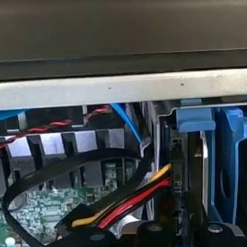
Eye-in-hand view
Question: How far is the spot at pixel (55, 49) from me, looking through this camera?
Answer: It's roughly 13.2 cm from the lens.

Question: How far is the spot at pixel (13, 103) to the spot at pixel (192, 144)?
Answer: They're about 8.2 cm apart.

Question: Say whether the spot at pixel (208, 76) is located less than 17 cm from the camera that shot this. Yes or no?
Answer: yes

